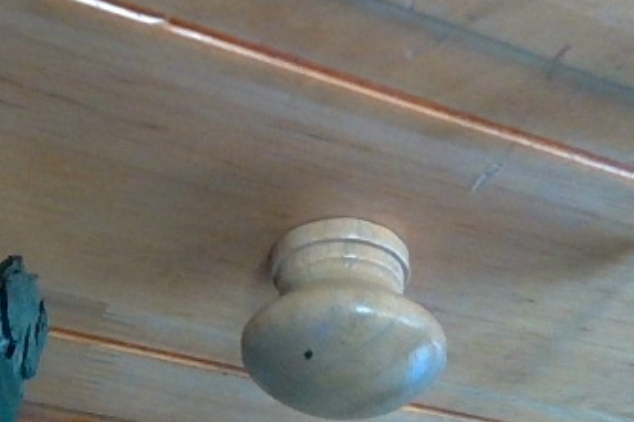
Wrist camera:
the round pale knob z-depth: 9 cm
